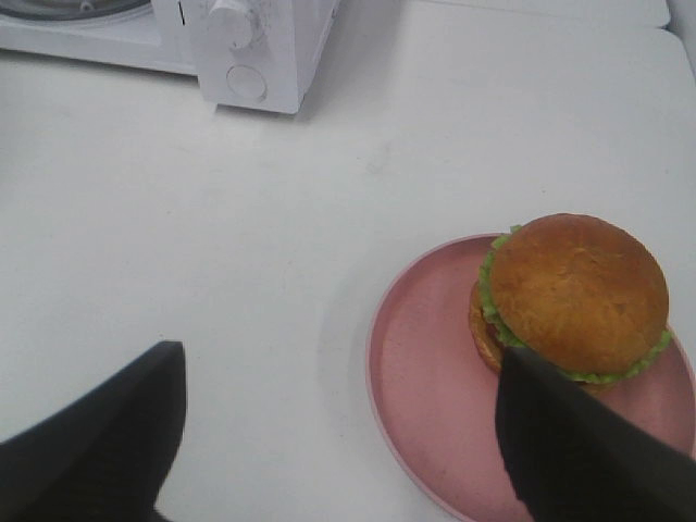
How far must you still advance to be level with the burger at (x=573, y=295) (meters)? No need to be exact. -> 0.17 m in the pointing direction.
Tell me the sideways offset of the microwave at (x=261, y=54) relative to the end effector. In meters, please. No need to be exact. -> Maybe 0.07 m left.
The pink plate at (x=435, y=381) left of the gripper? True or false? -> False
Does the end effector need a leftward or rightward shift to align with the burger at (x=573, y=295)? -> My answer: right.
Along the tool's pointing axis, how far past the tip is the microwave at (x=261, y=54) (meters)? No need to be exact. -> About 0.39 m, forward only.
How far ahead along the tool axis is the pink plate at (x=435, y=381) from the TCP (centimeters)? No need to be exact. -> Roughly 21 cm ahead of the tips.
